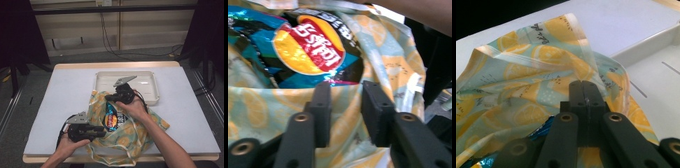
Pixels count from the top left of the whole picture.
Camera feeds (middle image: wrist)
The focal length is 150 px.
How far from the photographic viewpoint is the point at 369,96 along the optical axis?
0.274ft

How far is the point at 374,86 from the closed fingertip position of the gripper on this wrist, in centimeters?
2.7

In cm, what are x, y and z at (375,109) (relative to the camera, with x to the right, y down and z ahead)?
(1.7, 1.3, 7.6)

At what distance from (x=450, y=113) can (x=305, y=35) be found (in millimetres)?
1506

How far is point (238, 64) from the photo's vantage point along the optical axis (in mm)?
114

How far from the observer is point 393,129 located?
7.0cm

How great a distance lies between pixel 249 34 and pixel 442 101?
1542 millimetres

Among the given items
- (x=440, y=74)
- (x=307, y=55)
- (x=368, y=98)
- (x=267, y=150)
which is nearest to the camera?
(x=267, y=150)

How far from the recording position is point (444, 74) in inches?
16.50

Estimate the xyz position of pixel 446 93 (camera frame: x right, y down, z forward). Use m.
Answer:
(0.895, 0.080, 1.318)

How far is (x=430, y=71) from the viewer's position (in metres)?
0.430

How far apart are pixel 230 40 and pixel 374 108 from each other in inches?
4.11

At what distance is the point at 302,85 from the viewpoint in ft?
0.318

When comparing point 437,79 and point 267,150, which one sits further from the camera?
point 437,79

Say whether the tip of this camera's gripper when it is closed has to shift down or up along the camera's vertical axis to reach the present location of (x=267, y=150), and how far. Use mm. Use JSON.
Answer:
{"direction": "down", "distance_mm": 18}

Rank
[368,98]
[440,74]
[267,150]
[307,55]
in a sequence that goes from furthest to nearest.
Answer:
[440,74], [307,55], [368,98], [267,150]

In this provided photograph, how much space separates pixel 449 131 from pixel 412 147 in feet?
0.999

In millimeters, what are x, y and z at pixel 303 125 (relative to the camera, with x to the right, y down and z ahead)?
(-15, 17, 62)

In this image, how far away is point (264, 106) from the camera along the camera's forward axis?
88 mm

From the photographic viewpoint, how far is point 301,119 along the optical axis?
66 millimetres

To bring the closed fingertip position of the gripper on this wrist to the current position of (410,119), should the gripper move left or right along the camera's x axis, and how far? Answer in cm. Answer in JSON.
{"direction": "right", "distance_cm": 2.8}

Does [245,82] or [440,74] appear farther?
[440,74]

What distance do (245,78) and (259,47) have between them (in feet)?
0.102

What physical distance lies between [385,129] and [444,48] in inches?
15.66

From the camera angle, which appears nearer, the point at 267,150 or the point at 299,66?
the point at 267,150

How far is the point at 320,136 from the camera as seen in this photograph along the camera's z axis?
72mm

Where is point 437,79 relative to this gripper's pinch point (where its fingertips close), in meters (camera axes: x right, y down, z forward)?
(0.267, -0.020, 0.320)
